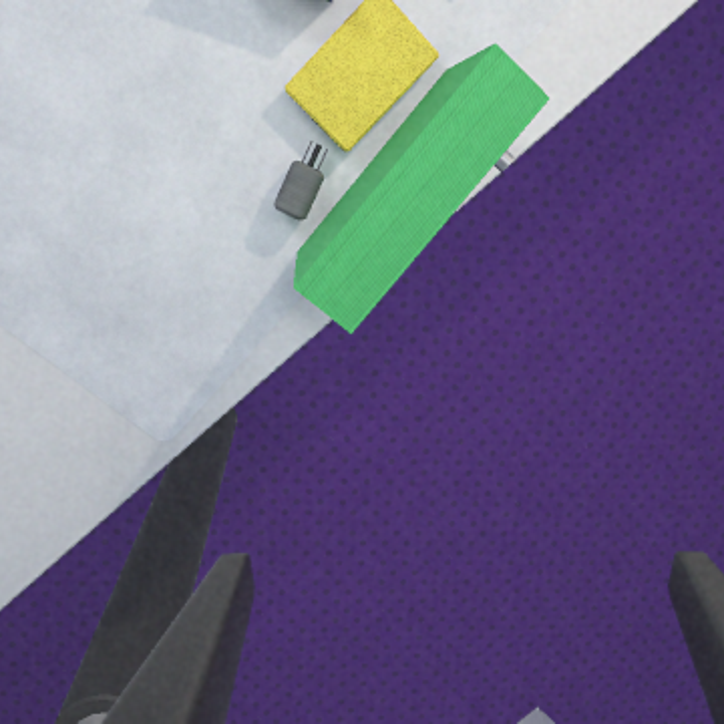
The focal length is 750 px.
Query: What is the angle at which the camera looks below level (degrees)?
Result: 73 deg
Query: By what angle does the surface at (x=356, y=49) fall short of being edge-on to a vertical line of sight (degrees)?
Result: 90 deg
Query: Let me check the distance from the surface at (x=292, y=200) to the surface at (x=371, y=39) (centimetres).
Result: 12.9 cm
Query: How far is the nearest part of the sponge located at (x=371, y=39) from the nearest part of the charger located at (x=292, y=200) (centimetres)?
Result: 0.8 cm
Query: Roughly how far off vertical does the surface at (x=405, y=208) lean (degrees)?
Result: 90 deg
